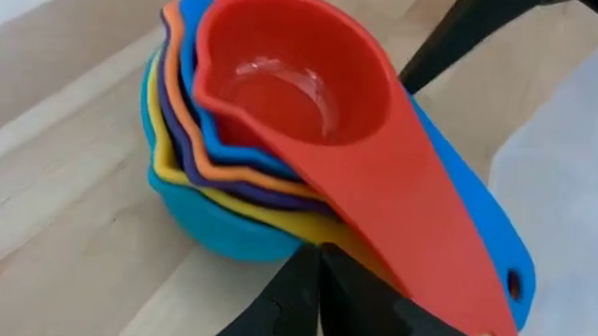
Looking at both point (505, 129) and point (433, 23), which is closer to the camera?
point (505, 129)

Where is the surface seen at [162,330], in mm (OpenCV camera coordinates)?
(-47, 56, 133)

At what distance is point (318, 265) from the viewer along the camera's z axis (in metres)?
0.090

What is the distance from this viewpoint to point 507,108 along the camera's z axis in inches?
10.21

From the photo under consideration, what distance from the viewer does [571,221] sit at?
226 mm

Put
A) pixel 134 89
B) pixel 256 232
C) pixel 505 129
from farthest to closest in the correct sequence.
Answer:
pixel 505 129 > pixel 134 89 > pixel 256 232

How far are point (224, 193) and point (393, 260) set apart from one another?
0.158 ft

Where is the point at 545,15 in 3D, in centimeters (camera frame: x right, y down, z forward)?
(20.0, -12.4, 33.9)

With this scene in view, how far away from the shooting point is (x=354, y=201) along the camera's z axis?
0.103m

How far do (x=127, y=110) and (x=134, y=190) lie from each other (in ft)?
0.138

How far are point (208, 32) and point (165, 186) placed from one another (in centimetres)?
4.7

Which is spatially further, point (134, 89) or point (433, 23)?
point (433, 23)

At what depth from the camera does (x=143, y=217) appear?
0.153 meters

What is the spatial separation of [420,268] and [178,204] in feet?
0.233

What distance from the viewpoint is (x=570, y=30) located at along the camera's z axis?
1.109 ft

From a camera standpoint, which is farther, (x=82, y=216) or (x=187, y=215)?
(x=82, y=216)

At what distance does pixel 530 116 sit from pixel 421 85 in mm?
145

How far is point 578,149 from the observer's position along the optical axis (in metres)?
0.257

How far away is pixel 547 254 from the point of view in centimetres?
20.8

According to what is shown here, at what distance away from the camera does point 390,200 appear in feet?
0.354

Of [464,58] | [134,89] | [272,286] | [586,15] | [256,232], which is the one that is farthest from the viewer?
[586,15]

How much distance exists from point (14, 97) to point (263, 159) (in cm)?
13.1

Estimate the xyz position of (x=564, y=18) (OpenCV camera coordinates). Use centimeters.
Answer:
(21.9, -12.3, 34.6)
